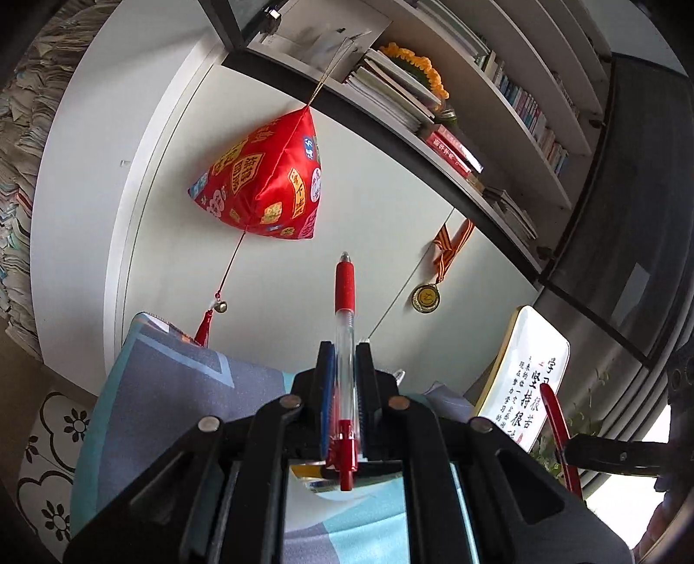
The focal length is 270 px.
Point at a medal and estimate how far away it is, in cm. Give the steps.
Location: (425, 296)
Edge pixels: (425, 283), (425, 313)
Size in pixels = 313 − 283 = 30 px
Actual size ≈ 6.6 cm
Depth = focal length × actual size / size in pixels = 270 × 6.6 / 30 = 59.4 cm
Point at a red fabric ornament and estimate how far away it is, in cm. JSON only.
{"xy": [263, 187], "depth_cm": 22.9}
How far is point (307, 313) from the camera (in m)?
0.510
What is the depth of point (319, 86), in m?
0.325
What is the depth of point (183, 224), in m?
0.370
